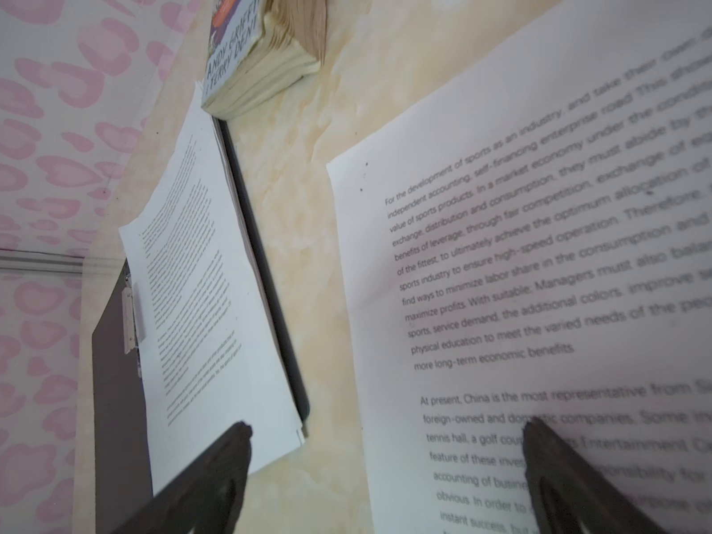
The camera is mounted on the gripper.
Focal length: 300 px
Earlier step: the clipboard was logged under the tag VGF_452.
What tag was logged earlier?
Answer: The tag logged earlier was VGF_452.
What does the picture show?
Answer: It shows a gripper's view of printed papers, a clipboard and part of a thick book.
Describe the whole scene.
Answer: Two printed pages lie on a pale, marbled surface, one close to the camera and one on a dark clipboard to the left. Part of a thick book with yellowed pages shows at the top, and a pink heart pattern covers the background on the left. Two dark gripper fingers reach in from the bottom edge.
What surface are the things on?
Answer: They are on a pale beige surface with a marbled look.
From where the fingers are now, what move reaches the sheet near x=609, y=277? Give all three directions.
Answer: It's 0.067 metres to the right, 0.046 metres up and 0.015 metres forward.
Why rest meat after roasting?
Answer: Resting helps the meat keep more of its juices when it is cut.
